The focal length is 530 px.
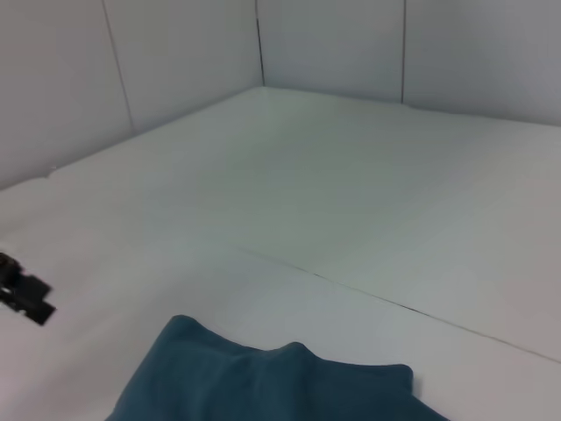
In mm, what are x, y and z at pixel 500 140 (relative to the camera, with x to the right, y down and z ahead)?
(362, -121, 900)

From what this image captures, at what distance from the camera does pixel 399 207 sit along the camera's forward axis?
728mm

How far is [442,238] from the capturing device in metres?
0.65

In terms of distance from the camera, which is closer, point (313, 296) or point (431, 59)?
point (313, 296)

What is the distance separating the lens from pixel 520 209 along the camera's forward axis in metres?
0.69

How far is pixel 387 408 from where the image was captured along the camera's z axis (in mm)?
430

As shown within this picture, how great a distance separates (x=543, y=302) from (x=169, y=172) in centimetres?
62.2

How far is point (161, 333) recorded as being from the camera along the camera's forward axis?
20.90 inches

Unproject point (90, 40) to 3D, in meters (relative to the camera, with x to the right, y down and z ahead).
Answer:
(-0.360, -0.318, 0.992)

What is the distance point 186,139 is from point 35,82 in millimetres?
282

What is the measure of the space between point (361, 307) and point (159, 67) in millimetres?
782

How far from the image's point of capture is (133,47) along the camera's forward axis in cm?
106.5

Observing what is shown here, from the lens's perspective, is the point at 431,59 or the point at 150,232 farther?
the point at 431,59

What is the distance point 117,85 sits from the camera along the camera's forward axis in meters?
1.06

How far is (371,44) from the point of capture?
110.6 centimetres

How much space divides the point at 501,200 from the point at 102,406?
54.8 cm

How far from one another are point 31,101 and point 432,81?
0.74 meters

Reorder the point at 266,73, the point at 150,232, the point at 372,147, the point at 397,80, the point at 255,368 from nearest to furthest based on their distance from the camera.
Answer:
the point at 255,368 → the point at 150,232 → the point at 372,147 → the point at 397,80 → the point at 266,73

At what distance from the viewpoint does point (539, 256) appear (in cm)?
59.7

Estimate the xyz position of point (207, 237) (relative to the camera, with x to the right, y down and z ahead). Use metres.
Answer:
(-0.104, 0.033, 0.708)

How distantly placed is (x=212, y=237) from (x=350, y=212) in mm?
190

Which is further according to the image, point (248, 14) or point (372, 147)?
point (248, 14)

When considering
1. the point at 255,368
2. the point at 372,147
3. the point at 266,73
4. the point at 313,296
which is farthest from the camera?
the point at 266,73
